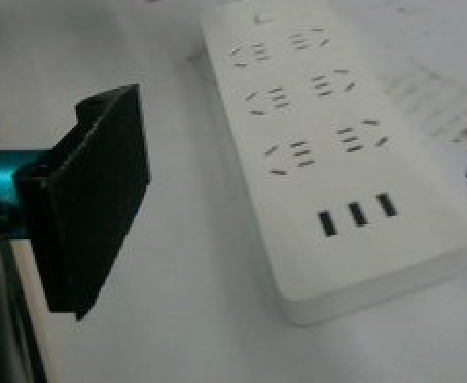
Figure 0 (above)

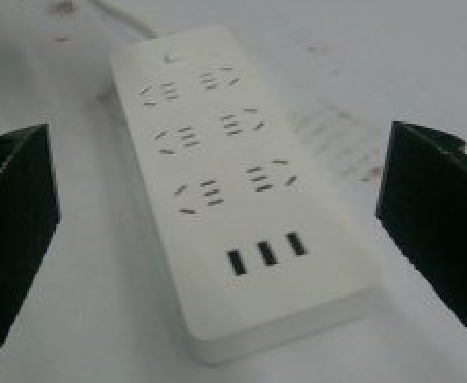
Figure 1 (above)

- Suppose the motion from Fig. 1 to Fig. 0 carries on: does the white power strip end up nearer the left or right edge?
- Right
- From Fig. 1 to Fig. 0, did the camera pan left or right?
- Left
